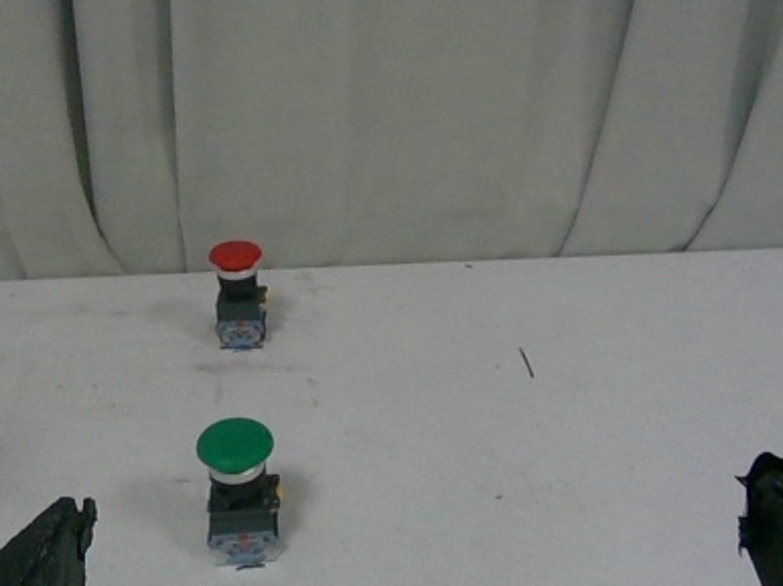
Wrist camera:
If the image is split into two equal columns numbered 0 and 1 from the right, which holds the green button at pixel [234, 447], column 0 or column 1?

Column 1

Which side edge of the frame is the green button at pixel [234, 447] farthest from: left or right?

Right

